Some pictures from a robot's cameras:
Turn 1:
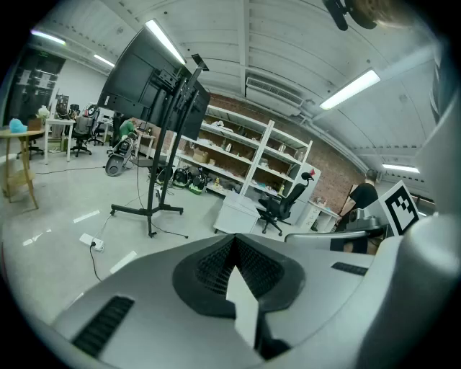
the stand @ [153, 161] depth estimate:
0.87 metres
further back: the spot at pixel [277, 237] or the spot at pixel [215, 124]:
the spot at pixel [215, 124]
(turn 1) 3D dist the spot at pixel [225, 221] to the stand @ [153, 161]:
1.04 metres
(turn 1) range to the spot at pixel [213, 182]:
2.76 metres
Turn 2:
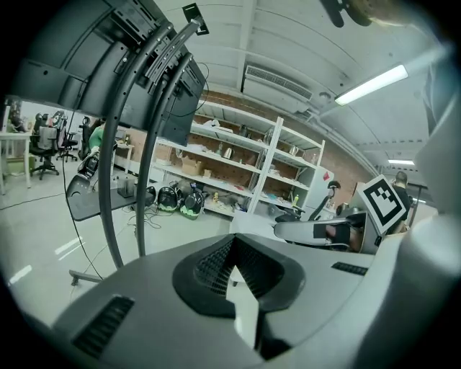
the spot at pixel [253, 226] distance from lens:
1.25 metres
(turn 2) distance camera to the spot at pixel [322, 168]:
1.91 metres
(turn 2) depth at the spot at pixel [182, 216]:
1.60 metres
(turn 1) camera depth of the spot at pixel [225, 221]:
1.35 metres
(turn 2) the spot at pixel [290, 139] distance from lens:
2.11 metres
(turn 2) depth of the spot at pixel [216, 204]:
2.01 metres
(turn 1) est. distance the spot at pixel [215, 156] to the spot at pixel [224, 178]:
0.66 metres
